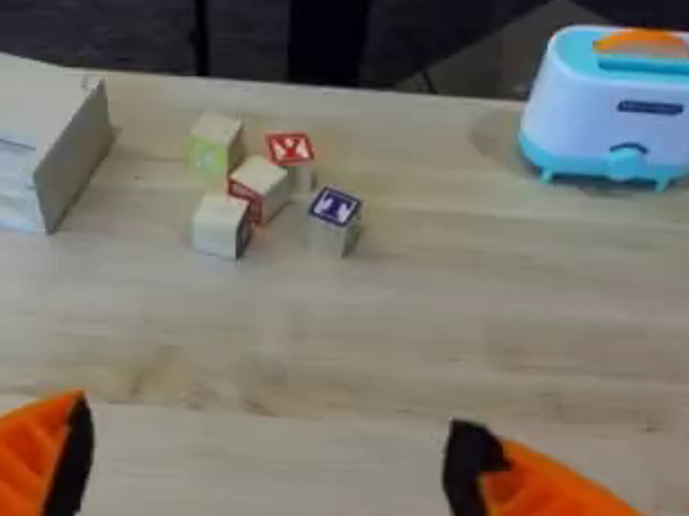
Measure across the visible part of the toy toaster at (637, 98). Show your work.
True span ≈ 9.9 cm
Endpoints: (632, 180), (643, 30)
Apparent span = sqrt((643 - 632)^2 + (180 - 30)^2) = 150 px
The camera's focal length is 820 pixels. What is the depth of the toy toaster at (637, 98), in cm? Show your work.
Distance = focal length * true span / apparent span = 820 * 9.9 / 150 = 54.1 cm
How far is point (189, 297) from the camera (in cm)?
53.3
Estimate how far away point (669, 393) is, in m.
0.51
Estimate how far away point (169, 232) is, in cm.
56.5
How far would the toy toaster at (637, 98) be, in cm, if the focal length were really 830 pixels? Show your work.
Distance = focal length * true span / apparent span = 830 * 9.9 / 150 = 54.8 cm
